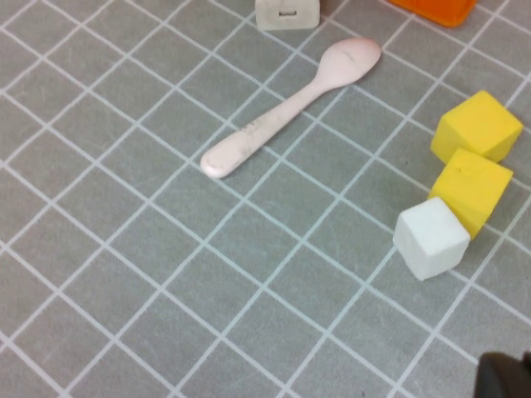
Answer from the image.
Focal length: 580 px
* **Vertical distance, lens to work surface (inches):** 13
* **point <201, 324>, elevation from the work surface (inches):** 0
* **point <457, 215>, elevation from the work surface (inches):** 1
